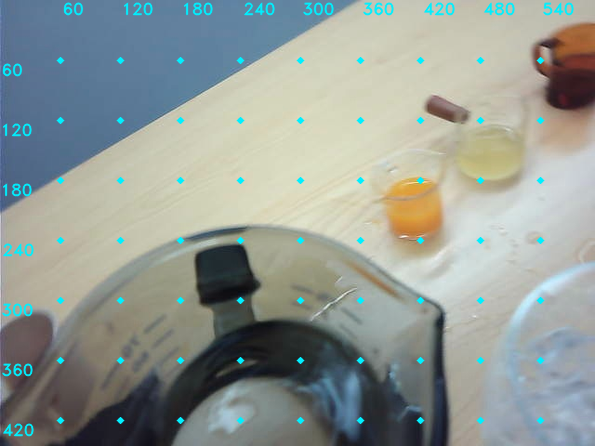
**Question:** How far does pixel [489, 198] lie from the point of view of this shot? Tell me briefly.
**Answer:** Roughly 386 mm from the viewpoint.

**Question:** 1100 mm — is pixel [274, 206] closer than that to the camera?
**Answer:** Yep.

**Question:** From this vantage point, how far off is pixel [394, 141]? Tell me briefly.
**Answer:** The camera is 475 mm from pixel [394, 141].

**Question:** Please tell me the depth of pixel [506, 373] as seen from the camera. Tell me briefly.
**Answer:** Roughly 290 mm.

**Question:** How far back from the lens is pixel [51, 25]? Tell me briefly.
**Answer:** About 547 mm.

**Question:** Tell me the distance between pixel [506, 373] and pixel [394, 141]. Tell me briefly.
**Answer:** My estimate is 271 mm.

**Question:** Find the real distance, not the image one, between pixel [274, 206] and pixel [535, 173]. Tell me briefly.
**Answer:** 259 mm or so.

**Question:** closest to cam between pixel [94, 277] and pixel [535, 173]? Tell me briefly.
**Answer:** Pixel [535, 173], by the look of it.

